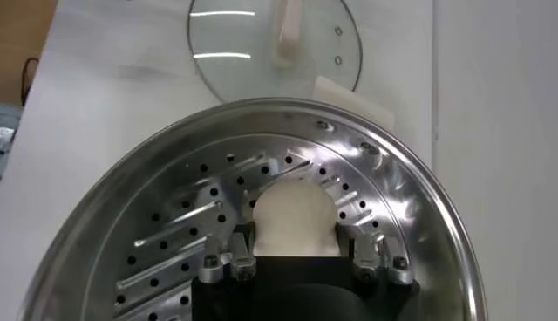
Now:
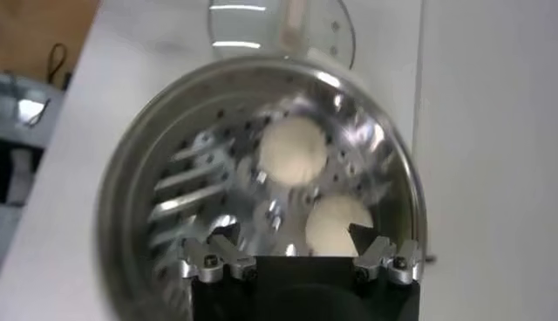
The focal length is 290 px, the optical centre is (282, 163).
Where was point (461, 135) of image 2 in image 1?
[486, 149]
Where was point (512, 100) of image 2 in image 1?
[539, 104]
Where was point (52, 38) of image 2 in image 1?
[25, 51]
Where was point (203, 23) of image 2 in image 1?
[182, 34]
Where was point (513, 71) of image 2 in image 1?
[538, 70]
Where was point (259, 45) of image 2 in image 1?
[250, 56]
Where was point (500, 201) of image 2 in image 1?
[534, 223]
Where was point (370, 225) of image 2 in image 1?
hidden
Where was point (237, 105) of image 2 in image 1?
[225, 152]
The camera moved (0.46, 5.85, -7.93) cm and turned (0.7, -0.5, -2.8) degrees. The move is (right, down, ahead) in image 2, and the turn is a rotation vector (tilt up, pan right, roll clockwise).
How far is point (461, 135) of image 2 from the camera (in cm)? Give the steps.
In image 1: (486, 149)
Lens distortion: small
With the camera's turn undone = (486, 149) rotated by (-0.7, 0.5, 2.8) degrees = (490, 163)
Parallax in x = 490 - 461 = 29 px
Pixels from centre = 490 - 282 = 208 px
Depth = (focal length · move right - pixels from centre · move ahead) / parallax = (290 · 0.46 - 208 · (-7.93)) / 29 = (133.4 - (-1649.44)) / 29 = 1782.84 / 29 = 61.5 cm
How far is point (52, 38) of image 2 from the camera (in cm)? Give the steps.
In image 1: (25, 51)
Lens distortion: small
With the camera's turn undone = (25, 51) rotated by (-0.7, 0.5, 2.8) degrees = (36, 44)
Parallax in x = 36 - 52 = -16 px
Pixels from centre = 36 - 282 = -246 px
Depth = (focal length · move right - pixels from centre · move ahead) / parallax = (290 · 0.46 - (-246) · (-7.93)) / (-16) = (133.4 - 1950.78) / (-16) = -1817.38 / (-16) = 113.6 cm
